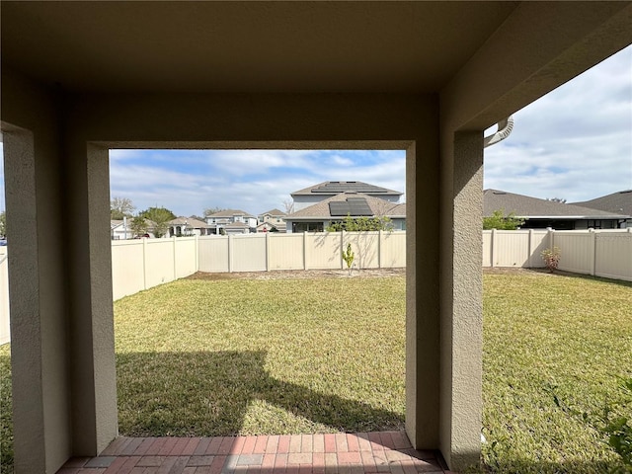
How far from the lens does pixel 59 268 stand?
2.37m

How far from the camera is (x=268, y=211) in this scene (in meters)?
54.6

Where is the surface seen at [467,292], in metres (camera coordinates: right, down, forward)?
(1.11, 0.41, 2.30)

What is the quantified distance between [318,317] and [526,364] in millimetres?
3597

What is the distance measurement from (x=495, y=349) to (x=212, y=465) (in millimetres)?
4096

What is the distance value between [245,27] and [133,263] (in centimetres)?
878

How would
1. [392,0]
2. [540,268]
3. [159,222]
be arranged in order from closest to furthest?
[392,0]
[540,268]
[159,222]

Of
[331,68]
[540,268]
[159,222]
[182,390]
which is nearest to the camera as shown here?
[331,68]

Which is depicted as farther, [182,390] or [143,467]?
[182,390]

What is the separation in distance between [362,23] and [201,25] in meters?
0.80

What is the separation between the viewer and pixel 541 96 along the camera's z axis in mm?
1641

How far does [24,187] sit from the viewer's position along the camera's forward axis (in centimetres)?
216

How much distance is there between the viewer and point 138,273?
8.98 metres

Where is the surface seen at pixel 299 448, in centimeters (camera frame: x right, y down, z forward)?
(-13, 175, 258)

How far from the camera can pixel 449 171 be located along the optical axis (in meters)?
2.30

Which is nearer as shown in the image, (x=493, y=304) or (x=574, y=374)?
(x=574, y=374)

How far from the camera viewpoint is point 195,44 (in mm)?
1755

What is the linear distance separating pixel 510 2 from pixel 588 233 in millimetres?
12647

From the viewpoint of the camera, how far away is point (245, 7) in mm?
1433

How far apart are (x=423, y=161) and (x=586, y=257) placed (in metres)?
12.1

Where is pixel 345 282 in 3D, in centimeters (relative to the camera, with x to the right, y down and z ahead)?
(95, 150, 1025)

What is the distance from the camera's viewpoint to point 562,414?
3043 mm

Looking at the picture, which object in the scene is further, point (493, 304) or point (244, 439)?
point (493, 304)
